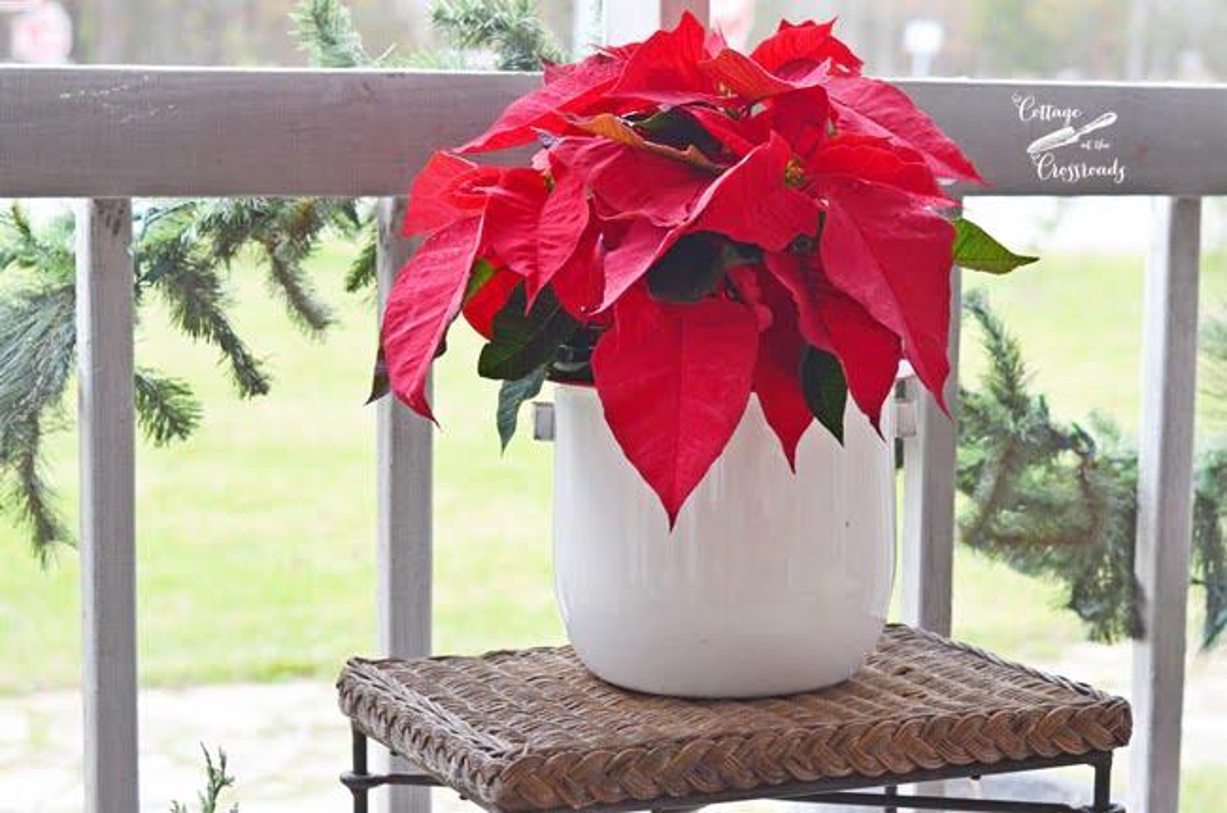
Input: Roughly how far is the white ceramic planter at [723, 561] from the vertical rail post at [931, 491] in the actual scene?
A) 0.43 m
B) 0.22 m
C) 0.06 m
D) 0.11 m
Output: A) 0.43 m
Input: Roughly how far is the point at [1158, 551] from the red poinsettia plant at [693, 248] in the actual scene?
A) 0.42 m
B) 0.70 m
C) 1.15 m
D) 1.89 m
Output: B) 0.70 m
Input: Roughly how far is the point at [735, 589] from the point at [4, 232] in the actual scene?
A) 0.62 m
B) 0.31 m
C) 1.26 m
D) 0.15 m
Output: A) 0.62 m
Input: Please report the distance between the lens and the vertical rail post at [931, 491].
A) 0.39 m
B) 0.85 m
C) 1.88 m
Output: C) 1.88 m
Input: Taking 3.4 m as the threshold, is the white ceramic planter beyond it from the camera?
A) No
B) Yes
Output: A) No
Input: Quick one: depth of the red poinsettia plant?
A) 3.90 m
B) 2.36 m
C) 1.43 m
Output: C) 1.43 m
